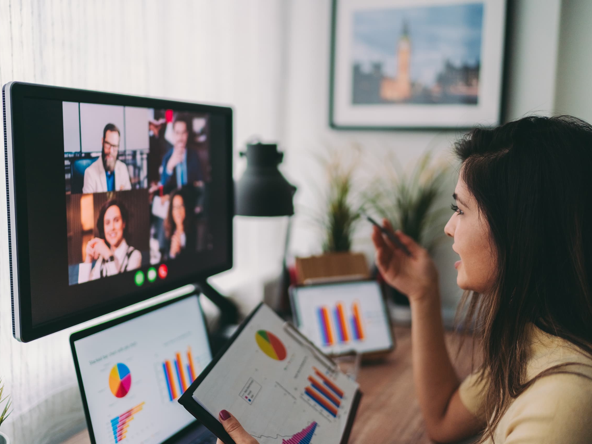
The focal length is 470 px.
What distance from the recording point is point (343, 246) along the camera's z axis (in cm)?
196

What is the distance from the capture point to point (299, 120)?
2.28 meters

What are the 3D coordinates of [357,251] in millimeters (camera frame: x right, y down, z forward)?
(286, 135, 2175)

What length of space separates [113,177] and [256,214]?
0.43m

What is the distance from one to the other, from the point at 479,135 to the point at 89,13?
96 cm

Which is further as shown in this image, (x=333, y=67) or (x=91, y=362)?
(x=333, y=67)

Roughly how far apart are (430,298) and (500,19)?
1215 mm

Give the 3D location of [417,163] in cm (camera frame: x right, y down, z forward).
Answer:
(53, -25, 204)

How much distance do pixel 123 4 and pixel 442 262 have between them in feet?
5.08

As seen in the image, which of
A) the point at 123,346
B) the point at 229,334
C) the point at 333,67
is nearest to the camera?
the point at 123,346

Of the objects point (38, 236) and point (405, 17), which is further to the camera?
point (405, 17)

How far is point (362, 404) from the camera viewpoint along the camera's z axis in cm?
127

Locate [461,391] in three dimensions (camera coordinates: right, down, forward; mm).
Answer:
(411, 422, 1173)

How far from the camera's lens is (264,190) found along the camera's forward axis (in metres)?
1.23

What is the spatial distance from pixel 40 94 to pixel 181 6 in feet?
3.06

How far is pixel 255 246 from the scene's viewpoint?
2.04m

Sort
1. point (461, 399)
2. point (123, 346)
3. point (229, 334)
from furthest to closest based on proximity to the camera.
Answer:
1. point (229, 334)
2. point (461, 399)
3. point (123, 346)

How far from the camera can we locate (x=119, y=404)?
886mm

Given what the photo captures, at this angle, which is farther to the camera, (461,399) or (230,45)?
(230,45)

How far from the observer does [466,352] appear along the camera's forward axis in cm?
163

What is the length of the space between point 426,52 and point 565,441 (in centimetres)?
165

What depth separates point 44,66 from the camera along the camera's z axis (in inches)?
40.0

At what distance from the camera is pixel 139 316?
3.18 ft
